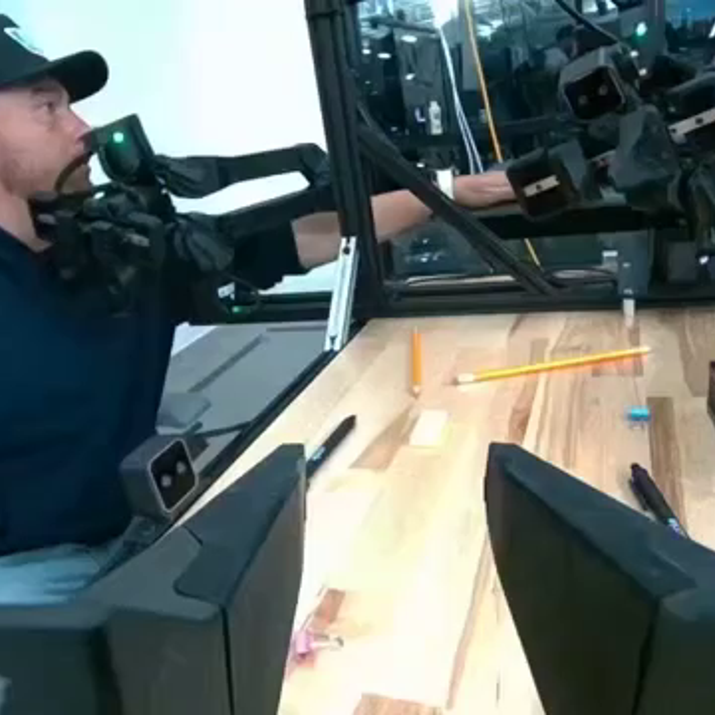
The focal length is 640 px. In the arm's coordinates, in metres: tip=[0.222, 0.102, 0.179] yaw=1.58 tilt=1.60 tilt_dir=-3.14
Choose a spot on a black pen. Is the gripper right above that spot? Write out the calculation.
Black pen: at (644, 489)
Spot straight below the gripper: below the picture
Offset right in the picture: about 0.152 m
Offset up in the picture: about 0.256 m
Picture right, in the arm's axes = (cos(yaw), sin(yaw)) = (cos(1.58), sin(1.58)) = (-0.009, 1.000)
Picture up, in the arm's axes = (-sin(yaw), cos(yaw)) = (-1.000, -0.009)
Move = offset right * picture right + offset up * picture up = 0.152 * (-0.009, 1.000) + 0.256 * (-1.000, -0.009) = (-0.257, 0.150) m
Target = tip + move = (0.222, 0.102) + (-0.257, 0.150) = (-0.035, 0.252) m
Length of the move = sqrt((-0.257)^2 + 0.150^2) = 0.298 m
Lined up (within 0.02 m)? 0.298 >= 0.02, so no
